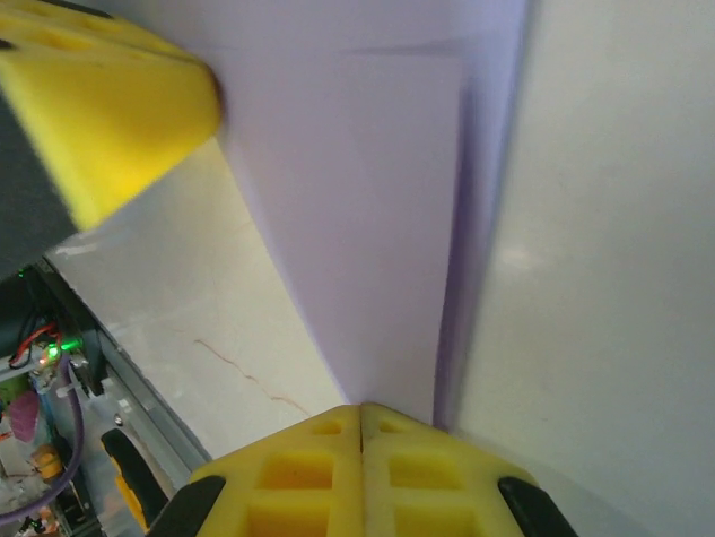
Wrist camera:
(1) Is the distance from the camera to point 298,127 smaller than the distance from the camera to point 526,345? (yes/no)
Solution: no
(2) For this image, is the camera closer to point 311,294 or not, when compared with point 190,184? (yes/no)
Solution: yes
(3) Calculate the distance from point 298,127 to point 311,294.
Solution: As the crow flies, point 298,127 to point 311,294 is 4 cm.
(4) What distance separates point 514,175 from the camera?
Solution: Point 514,175 appears at a camera distance of 6 cm.
